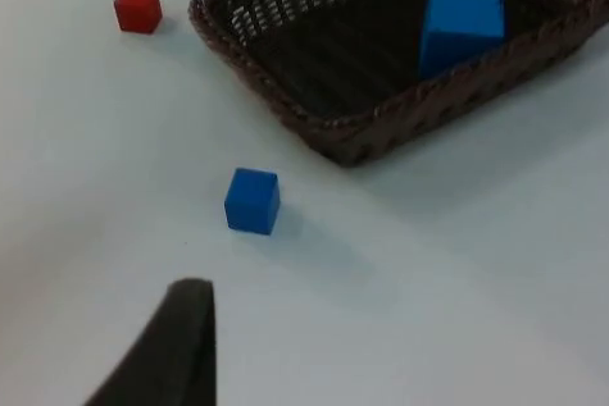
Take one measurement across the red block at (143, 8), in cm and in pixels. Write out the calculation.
Physical span ≈ 3.7 cm
Endpoints: (116, 8), (160, 8)
Span in the image = 160 − 116 = 44 px
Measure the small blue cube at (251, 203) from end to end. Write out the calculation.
Physical span ≈ 3.9 cm
Endpoints: (247, 230), (257, 171)
Span in the image = √((257 − 247)² + (230 − 171)²) = 60 px
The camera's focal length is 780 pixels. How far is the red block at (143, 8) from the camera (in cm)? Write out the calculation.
Depth = focal length × physical span ÷ span in the image = 780 × 3.7 ÷ 44 = 65.6 cm
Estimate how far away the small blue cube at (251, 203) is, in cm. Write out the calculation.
Depth = focal length × physical span ÷ span in the image = 780 × 3.9 ÷ 60 = 50.7 cm
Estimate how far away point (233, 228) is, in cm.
50.7
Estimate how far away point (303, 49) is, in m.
0.610
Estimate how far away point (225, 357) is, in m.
0.446
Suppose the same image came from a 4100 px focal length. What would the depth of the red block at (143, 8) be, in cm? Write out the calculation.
Depth = focal length × physical span ÷ span in the image = 4100 × 3.7 ÷ 44 = 344.8 cm
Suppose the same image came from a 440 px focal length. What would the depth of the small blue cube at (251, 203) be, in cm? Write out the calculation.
Depth = focal length × physical span ÷ span in the image = 440 × 3.9 ÷ 60 = 28.6 cm
